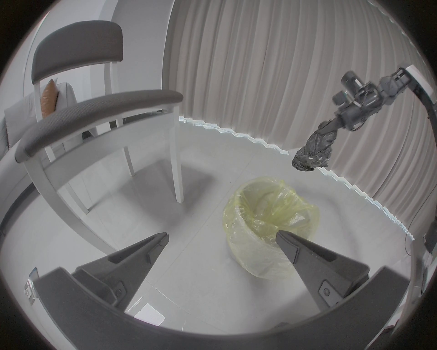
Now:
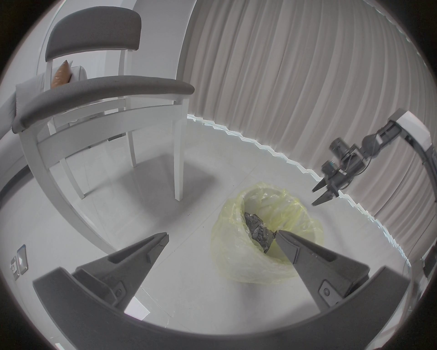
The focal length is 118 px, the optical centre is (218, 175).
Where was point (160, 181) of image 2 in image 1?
[160, 186]
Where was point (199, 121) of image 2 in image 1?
[190, 122]
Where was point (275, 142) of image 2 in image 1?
[267, 134]
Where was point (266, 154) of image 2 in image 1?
[259, 147]
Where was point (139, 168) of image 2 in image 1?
[138, 177]
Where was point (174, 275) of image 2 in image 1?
[186, 275]
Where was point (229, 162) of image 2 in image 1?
[224, 160]
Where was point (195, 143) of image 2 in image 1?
[189, 144]
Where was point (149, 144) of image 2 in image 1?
[144, 152]
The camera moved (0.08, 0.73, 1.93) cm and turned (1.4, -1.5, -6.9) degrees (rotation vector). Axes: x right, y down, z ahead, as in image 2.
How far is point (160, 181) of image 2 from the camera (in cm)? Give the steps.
In image 1: (160, 186)
Lens distortion: too large to triangulate
Depth by eye ≈ 57.4 cm
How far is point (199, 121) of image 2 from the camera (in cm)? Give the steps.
In image 1: (190, 122)
Lens distortion: small
Corrected for the turn = (190, 122) rotated by (-1.4, 1.5, 6.9) degrees = (200, 123)
Disparity in y = 123 - 121 = 2 px, too small to triangulate
Depth by eye ≈ 166.9 cm
